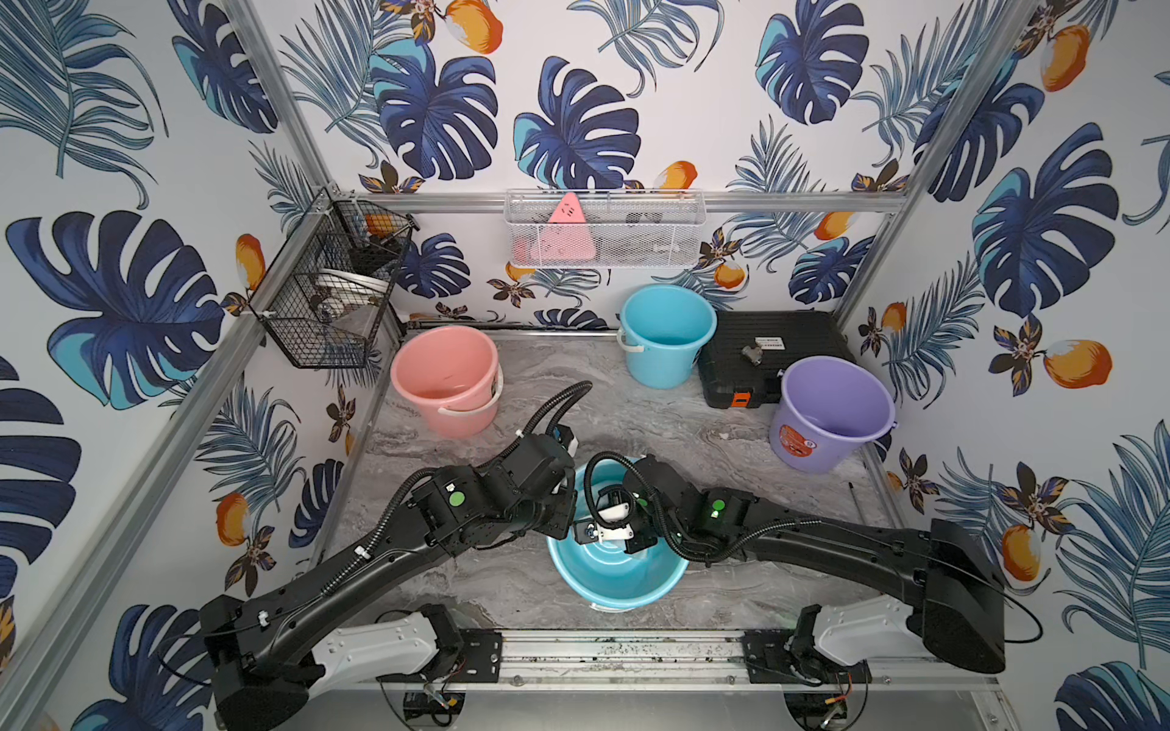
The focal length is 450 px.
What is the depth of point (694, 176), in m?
0.92
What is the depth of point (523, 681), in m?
0.74
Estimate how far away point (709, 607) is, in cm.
81.5
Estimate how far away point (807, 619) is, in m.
0.68
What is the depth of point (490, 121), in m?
0.84
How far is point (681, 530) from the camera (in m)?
0.58
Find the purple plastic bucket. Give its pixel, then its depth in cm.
(827, 407), 88.2 cm
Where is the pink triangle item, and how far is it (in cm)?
(567, 231), 93.9 cm
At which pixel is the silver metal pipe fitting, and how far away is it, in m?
(755, 354), 1.077 m
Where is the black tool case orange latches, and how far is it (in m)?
(741, 363), 1.082 m
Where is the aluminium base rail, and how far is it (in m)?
(531, 660), 0.770 m
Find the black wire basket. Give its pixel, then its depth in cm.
(325, 301), 84.6 cm
